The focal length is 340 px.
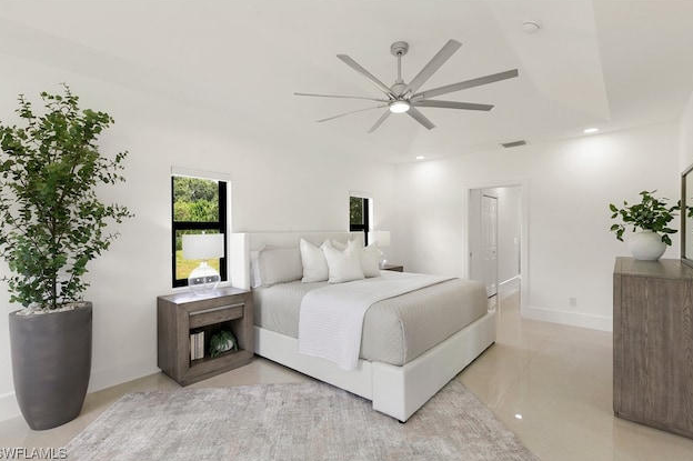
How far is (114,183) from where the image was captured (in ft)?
9.65

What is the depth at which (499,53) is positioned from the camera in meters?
2.85

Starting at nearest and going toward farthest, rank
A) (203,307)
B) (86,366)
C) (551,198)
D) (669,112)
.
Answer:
(86,366) < (203,307) < (669,112) < (551,198)

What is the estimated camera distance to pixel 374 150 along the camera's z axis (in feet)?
17.4

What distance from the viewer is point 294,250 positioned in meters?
3.95

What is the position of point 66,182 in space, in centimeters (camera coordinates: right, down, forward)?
(-194, -33, 232)

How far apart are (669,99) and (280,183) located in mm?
4167

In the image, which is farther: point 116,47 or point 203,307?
point 203,307

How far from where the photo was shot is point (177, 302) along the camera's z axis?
290 cm

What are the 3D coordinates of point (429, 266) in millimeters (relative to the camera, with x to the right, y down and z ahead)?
(1492, 641, 6064)

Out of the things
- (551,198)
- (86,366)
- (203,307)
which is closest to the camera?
(86,366)

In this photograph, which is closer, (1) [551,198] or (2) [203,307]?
(2) [203,307]

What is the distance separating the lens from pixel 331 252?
3857mm

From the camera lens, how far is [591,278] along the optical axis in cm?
452

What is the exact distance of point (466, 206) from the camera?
18.3 ft

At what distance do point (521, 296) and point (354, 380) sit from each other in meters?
3.54

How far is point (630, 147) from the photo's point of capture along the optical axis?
4237mm

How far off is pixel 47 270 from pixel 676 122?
6334 millimetres

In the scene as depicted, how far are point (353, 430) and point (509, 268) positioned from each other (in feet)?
19.4

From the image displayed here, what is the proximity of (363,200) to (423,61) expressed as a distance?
3.20 meters

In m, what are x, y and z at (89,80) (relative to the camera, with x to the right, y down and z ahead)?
(-2.17, -1.27, 2.83)

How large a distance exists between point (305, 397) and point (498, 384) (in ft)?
5.43

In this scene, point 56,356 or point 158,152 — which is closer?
point 56,356
